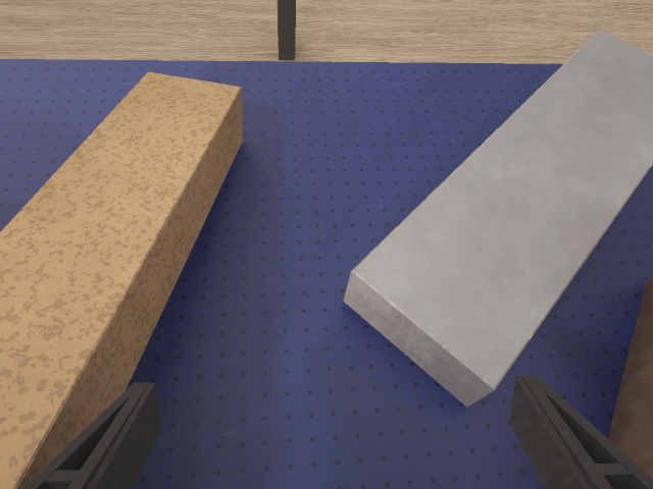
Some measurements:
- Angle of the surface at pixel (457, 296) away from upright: 90°
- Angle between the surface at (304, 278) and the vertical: 90°
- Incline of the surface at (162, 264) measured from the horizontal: 90°
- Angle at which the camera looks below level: 59°
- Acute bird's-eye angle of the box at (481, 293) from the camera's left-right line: 48°
